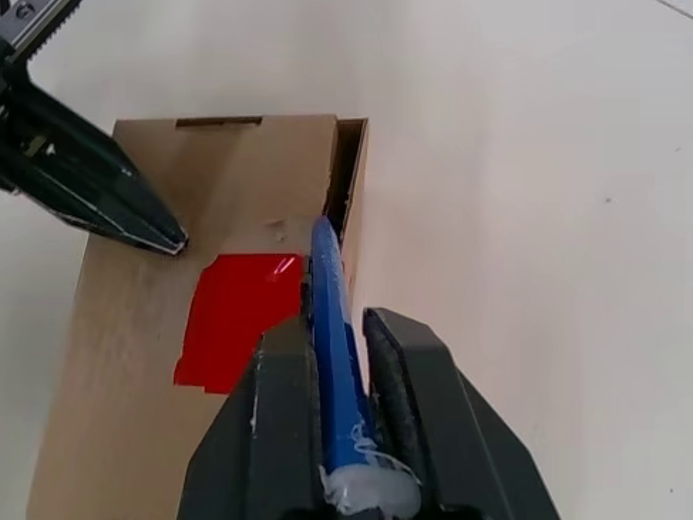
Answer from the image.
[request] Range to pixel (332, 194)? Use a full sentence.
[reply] The distance between the lens and pixel (332, 194) is 180 mm.
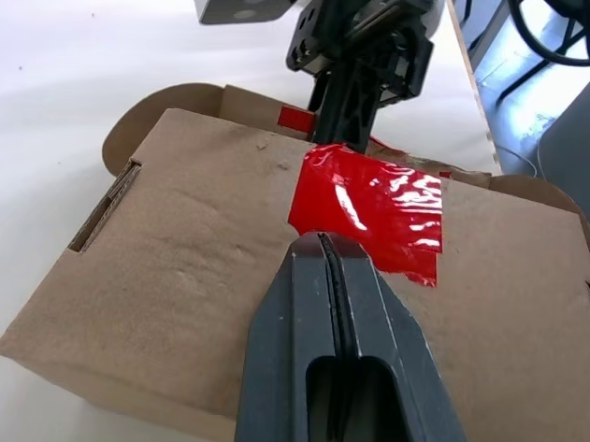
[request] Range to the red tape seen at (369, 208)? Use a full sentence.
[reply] The distance between the lens and the red tape seen at (369, 208) is 115 mm.
